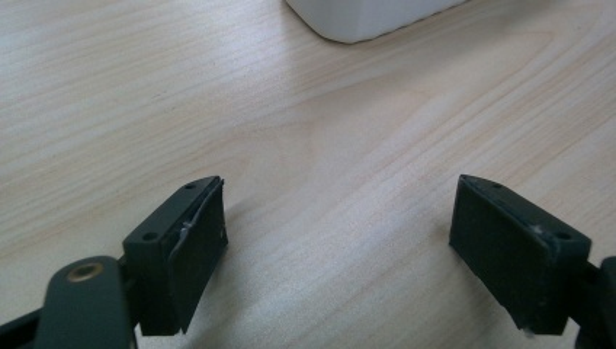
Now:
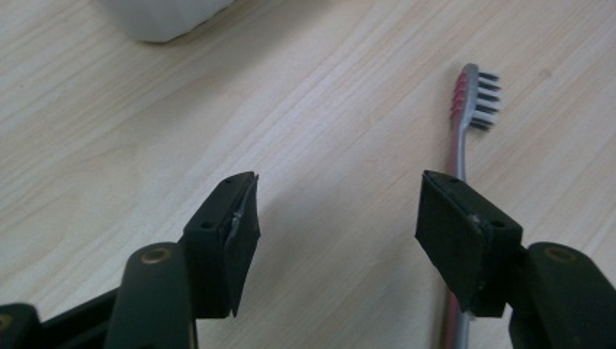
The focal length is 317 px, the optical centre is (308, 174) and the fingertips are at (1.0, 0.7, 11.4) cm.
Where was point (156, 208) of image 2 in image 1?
[329, 186]
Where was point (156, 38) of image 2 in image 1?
[345, 39]
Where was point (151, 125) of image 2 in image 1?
[330, 108]
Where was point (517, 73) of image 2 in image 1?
out of view
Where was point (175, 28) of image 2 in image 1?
[368, 31]
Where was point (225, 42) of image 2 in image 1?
[407, 52]
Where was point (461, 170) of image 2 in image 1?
out of view
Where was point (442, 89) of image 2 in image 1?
out of view
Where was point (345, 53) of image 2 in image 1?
[531, 72]
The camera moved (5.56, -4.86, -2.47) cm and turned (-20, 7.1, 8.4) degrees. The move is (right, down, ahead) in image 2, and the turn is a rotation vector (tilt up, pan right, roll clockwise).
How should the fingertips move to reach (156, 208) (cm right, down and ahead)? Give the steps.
In image 1: (329, 186)
Lens distortion: small
Corrected for the turn = (329, 186) rotated by (20, -7.1, -8.4) degrees = (283, 72)
Parallax in y = 72 - 208 = -136 px
Pixels from centre = 72 - 174 = -102 px
Depth = (focal length · move down - pixels from centre · move ahead) / parallax = (317 · (-4.86) - (-102) · (-2.47)) / (-136) = (-1540.62 - 251.94) / (-136) = -1792.56 / (-136) = 13.2 cm
Right of the camera = (x - centre x) · depth / focal length = (156 - 308) · 13.2 / 317 = -6.3 cm
Down from the camera = (y - centre y) · depth / focal length = (208 - 174) · 13.2 / 317 = 1.4 cm
Offset = (right, down, depth) - fingertips = (-6.3, 1.4, 13.2) - (1.0, 0.7, 11.4) = (-7.3, 0.7, 1.8) cm
Between the fingers? no
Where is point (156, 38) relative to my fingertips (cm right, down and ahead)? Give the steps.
In image 1: (345, 39)
Lens distortion: small
Corrected for the turn = (345, 39) rotated by (20, -7.1, -8.4) degrees = (275, -123)
Parallax in y = -123 - 38 = -161 px
Pixels from centre = -123 - 174 = -297 px
Depth = (focal length · move down - pixels from centre · move ahead) / parallax = (317 · (-4.86) - (-297) · (-2.47)) / (-161) = (-1540.62 - 733.59) / (-161) = -2274.21 / (-161) = 14.1 cm
Right of the camera = (x - centre x) · depth / focal length = (156 - 308) · 14.1 / 317 = -6.8 cm
Down from the camera = (y - centre y) · depth / focal length = (38 - 174) · 14.1 / 317 = -6.0 cm
Offset = (right, down, depth) - fingertips = (-6.8, -6.0, 14.1) - (1.0, 0.7, 11.4) = (-7.8, -6.7, 2.7) cm
Between the fingers? no
